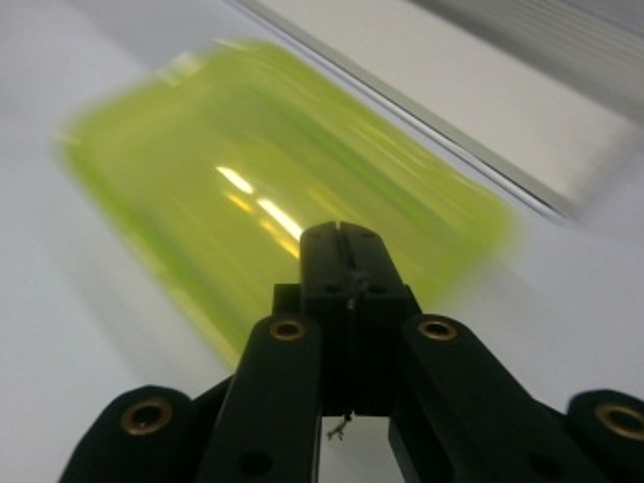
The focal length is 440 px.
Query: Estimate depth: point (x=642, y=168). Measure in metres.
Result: 0.248 metres
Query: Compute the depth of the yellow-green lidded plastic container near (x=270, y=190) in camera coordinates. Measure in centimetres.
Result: 22.1 centimetres
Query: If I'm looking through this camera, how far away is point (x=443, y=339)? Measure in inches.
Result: 2.8 inches
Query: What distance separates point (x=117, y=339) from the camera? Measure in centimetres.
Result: 17.3 centimetres
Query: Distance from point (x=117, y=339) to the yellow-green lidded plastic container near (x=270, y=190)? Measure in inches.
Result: 3.9 inches
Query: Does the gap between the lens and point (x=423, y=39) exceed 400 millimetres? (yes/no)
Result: no
